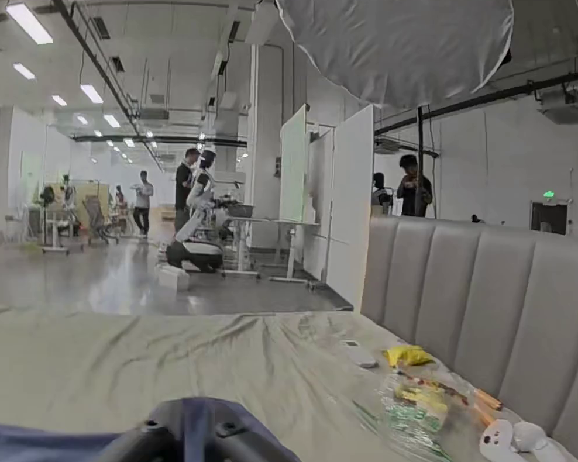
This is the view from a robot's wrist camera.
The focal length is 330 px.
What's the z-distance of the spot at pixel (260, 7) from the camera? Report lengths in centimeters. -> roughly 370.5 centimeters
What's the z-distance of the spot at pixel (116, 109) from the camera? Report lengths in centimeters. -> roughly 707.7 centimeters
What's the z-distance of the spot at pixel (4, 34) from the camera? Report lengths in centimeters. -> roughly 429.8 centimeters
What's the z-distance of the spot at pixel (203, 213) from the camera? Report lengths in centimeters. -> roughly 401.3 centimeters
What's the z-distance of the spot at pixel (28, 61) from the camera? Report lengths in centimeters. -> roughly 522.6 centimeters
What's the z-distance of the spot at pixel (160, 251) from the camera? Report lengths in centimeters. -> roughly 516.4 centimeters
